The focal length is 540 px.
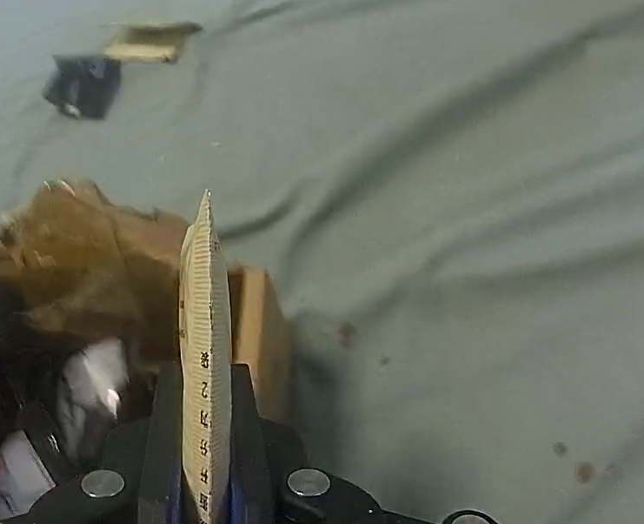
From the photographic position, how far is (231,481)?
0.300 ft

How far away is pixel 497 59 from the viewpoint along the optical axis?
297 mm

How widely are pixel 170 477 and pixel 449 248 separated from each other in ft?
0.572

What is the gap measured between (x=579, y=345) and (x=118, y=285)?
0.177 m

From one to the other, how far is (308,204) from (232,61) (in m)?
0.149

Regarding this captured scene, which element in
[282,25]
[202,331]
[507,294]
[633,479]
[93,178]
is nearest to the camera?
[202,331]

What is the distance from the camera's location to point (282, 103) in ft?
1.027

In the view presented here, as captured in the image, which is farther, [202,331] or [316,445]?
[316,445]

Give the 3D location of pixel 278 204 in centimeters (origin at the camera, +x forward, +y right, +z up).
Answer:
(26.8, -2.1, 2.9)

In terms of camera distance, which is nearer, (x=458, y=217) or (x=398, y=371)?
(x=398, y=371)

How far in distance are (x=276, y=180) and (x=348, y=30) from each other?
139 millimetres

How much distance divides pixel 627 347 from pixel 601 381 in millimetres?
19

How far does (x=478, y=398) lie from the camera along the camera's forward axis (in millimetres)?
195

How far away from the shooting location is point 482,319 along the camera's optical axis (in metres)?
0.213

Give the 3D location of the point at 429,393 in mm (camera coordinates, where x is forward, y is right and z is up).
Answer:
(200, 42, -49)

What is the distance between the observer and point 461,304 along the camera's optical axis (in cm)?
21.8

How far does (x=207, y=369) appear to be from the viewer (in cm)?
9.9

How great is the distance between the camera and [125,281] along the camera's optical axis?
0.598 ft

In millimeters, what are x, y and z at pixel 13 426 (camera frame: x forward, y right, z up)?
(161, -105, -59)

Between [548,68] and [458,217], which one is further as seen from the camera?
[548,68]

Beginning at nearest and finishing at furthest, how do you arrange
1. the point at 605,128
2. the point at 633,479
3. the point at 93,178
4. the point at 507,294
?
the point at 633,479
the point at 507,294
the point at 605,128
the point at 93,178

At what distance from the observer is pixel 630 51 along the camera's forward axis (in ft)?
0.917

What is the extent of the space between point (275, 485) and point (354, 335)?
0.133m
